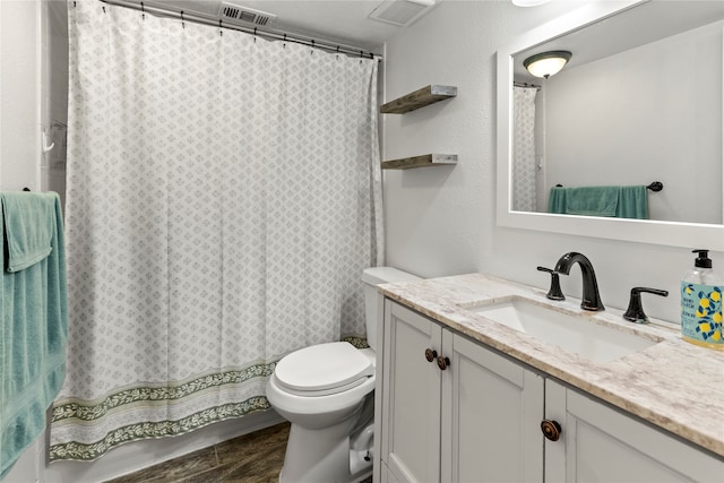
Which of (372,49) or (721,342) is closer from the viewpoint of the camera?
(721,342)

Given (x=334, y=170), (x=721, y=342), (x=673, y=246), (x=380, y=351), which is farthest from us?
(x=334, y=170)

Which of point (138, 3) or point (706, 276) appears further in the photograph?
point (138, 3)

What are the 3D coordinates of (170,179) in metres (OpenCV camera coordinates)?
(-0.94, -0.31, 1.75)

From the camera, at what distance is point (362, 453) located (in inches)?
69.4

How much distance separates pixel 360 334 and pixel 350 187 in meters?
0.93

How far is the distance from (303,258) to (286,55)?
1133mm

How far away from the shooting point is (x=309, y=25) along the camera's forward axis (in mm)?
2004

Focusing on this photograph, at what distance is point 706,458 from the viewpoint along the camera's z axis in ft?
1.63

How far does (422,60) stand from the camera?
1.92m

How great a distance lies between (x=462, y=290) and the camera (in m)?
1.27

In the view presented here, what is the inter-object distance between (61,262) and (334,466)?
1407 mm

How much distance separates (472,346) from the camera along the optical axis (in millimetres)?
904

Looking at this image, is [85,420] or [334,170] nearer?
[85,420]

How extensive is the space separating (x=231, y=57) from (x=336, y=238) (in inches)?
43.9

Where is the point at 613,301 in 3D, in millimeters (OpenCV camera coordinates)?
(772, 184, 1095)

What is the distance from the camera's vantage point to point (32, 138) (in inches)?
54.9

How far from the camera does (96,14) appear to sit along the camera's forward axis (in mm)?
1568

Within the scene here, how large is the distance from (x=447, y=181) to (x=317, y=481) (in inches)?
59.5

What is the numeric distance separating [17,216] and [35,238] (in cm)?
12

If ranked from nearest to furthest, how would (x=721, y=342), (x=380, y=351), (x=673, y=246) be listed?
(x=721, y=342) → (x=673, y=246) → (x=380, y=351)

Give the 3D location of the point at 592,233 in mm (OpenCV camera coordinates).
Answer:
(721, -25, 1118)

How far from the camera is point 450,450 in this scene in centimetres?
97
